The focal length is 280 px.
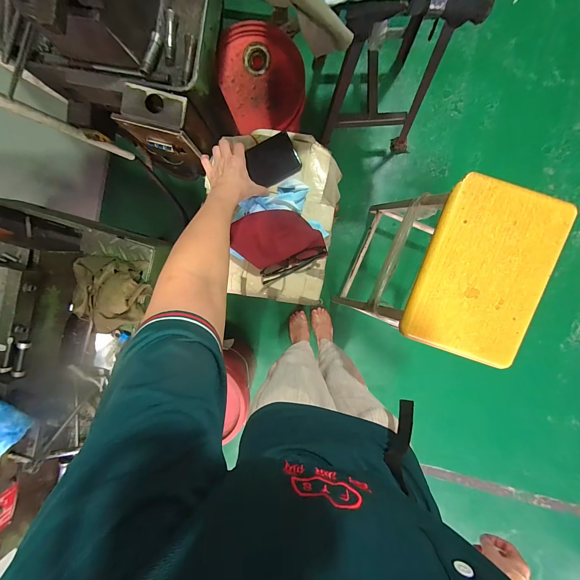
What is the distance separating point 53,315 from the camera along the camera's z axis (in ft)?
1.703

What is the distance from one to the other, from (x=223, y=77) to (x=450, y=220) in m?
0.769

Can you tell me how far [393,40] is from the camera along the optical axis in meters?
1.043

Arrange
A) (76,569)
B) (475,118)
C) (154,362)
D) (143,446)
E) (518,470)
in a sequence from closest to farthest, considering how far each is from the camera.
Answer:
(76,569), (143,446), (154,362), (475,118), (518,470)

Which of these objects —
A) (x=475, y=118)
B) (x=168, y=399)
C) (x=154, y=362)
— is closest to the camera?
(x=168, y=399)

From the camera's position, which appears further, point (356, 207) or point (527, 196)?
point (356, 207)

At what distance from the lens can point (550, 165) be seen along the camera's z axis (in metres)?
1.144

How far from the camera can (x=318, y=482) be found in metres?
0.204

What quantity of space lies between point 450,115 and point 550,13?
54.8 centimetres

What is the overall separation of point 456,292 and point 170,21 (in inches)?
27.97

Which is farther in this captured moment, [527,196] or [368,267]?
[368,267]

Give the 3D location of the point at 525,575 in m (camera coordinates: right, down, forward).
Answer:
(0.365, 0.444, 0.440)

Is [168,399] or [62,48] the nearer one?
[168,399]

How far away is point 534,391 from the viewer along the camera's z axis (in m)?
1.231

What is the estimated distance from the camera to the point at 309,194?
0.530 meters

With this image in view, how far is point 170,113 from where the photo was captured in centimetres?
50.9

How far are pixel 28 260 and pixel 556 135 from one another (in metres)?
1.730

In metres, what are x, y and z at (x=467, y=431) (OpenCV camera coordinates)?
(0.825, 0.659, 1.319)

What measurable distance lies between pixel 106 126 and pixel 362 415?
2.848 ft

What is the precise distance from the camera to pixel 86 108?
646 mm

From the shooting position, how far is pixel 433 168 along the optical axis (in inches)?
46.07

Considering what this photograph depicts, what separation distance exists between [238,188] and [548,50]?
5.119 feet

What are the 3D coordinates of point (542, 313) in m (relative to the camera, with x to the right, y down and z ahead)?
(1.070, 0.101, 1.200)
